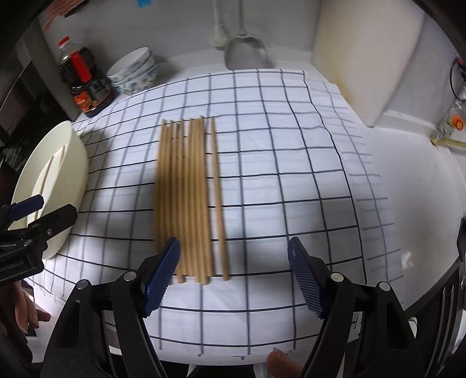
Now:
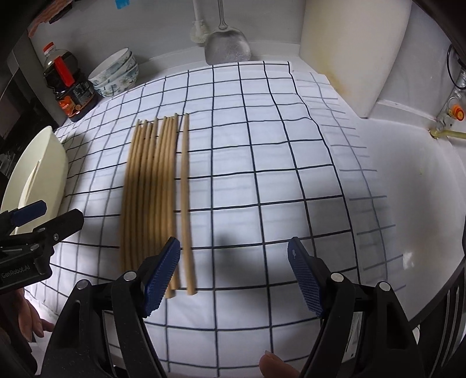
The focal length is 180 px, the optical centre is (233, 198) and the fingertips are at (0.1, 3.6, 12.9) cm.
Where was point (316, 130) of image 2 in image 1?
[329, 138]
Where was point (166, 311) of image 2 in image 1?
[201, 296]
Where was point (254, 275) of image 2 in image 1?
[280, 262]
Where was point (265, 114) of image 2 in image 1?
[284, 122]
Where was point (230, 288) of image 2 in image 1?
[261, 273]
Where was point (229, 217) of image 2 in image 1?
[257, 212]
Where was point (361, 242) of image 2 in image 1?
[365, 236]
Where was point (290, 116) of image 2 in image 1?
[307, 124]
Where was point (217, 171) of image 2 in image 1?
[245, 172]
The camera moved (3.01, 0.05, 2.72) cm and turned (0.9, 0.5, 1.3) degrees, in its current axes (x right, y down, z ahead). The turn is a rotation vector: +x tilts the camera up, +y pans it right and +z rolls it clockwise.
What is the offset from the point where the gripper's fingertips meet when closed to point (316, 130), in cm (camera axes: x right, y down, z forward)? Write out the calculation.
Match in image 1: (329, 138)
Lens distortion: too large to triangulate
Estimated depth ~ 20.4 cm
Right of the camera ~ 10.8 cm
Down from the camera ~ -8.9 cm
Offset = (right, down, depth) - fingertips = (10.8, -8.9, 20.4) - (0.1, 3.6, 12.9) = (10.7, -12.5, 7.5) cm
Would the fingertips close on that exact spot? no
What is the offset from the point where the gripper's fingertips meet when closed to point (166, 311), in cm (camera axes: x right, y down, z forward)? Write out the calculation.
Match in image 1: (201, 296)
Lens distortion: too large to triangulate
Estimated depth ~ 13.3 cm
Right of the camera ~ -6.2 cm
Down from the camera ~ 10.4 cm
Offset = (right, down, depth) - fingertips = (-6.2, 10.4, 13.3) - (0.1, 3.6, 12.9) = (-6.3, 6.8, 0.4) cm
Would the fingertips close on that exact spot? no
